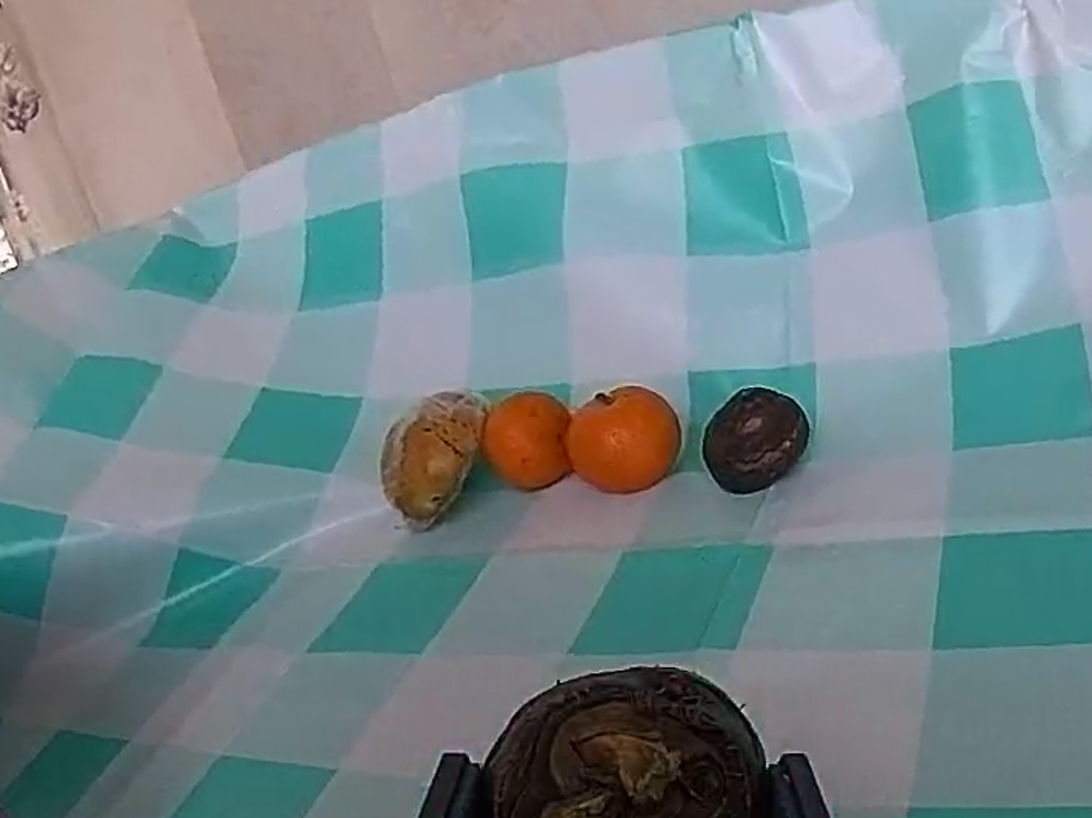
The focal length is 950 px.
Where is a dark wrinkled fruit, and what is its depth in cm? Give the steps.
Position in the image: (629, 804)
Edges: (489, 815), (766, 803)
Apparent size = √((766 − 489)² + (815 − 803)²) = 277 px
Physical size ≈ 3.4 cm
Depth = focal length × physical size / apparent size = 950 × 3.4 / 277 = 11.7 cm
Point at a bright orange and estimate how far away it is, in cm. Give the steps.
Position in the image: (620, 443)
Edges: (571, 457), (679, 421)
Apparent size = √((679 − 571)² + (457 − 421)²) = 114 px
Physical size ≈ 4.5 cm
Depth = focal length × physical size / apparent size = 950 × 4.5 / 114 = 37.5 cm
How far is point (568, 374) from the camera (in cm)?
43.7
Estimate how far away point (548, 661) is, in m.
0.302
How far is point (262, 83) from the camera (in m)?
0.839
